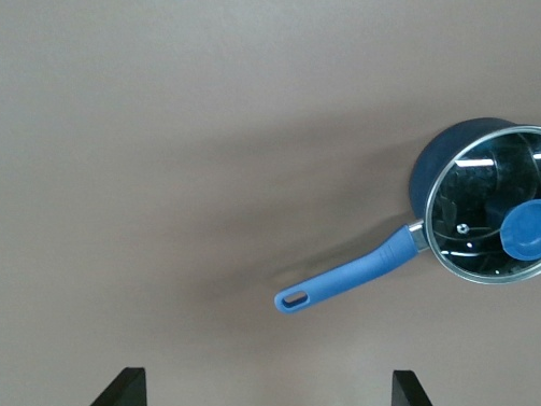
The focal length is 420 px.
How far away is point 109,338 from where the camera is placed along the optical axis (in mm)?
578

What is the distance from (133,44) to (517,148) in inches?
15.67

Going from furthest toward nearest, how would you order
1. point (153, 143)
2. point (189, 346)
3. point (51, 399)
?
point (51, 399) > point (189, 346) > point (153, 143)

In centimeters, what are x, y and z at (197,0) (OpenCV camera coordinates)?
(-7.3, -20.2, 42.9)

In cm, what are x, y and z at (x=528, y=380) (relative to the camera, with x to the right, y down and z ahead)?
(38.4, 26.4, 58.2)

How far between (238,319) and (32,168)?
309mm

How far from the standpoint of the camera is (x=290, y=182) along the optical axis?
491 mm

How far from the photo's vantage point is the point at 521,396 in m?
0.59

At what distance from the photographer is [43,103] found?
1.545 feet

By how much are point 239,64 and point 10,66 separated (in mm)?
240

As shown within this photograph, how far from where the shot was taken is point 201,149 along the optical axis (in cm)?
48.1

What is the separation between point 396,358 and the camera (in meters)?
0.57

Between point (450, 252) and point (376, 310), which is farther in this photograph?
point (376, 310)

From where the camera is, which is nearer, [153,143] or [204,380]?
[153,143]

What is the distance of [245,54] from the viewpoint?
17.51 inches

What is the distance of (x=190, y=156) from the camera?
48.5 cm

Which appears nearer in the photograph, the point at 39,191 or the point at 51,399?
the point at 39,191

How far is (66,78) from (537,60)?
50.4 cm

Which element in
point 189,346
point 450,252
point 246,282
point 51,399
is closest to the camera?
point 450,252

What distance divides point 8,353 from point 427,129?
0.63m

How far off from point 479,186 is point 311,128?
0.612 ft

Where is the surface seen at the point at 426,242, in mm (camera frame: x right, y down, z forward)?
(166, 42, 433)

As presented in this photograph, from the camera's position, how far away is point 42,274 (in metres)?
0.55
